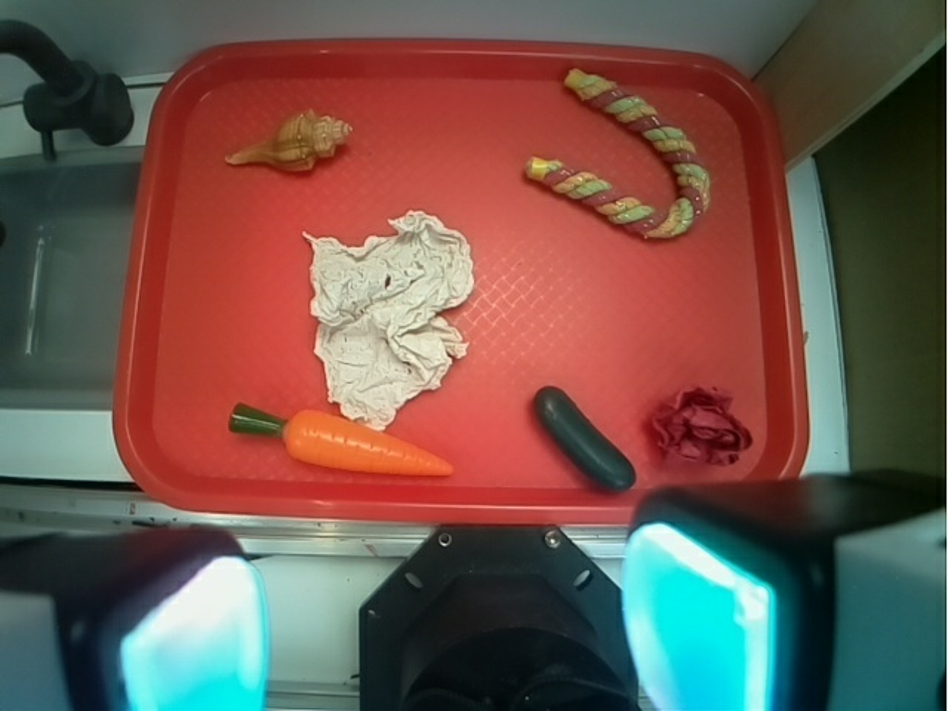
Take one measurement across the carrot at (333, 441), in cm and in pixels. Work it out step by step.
True span ≈ 13.1 cm
Edges: (230, 418), (452, 469)
Span in pixels = sqrt((452 - 230)^2 + (469 - 418)^2) = 228 px
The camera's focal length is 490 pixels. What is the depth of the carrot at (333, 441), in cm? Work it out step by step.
Distance from the camera = focal length * true span / span in pixels = 490 * 13.1 / 228 = 28.2 cm
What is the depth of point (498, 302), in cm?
29.4
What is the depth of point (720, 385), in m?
0.290
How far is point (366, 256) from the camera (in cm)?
28.8
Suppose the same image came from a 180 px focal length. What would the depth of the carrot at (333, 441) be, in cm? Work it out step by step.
Distance from the camera = focal length * true span / span in pixels = 180 * 13.1 / 228 = 10.3 cm
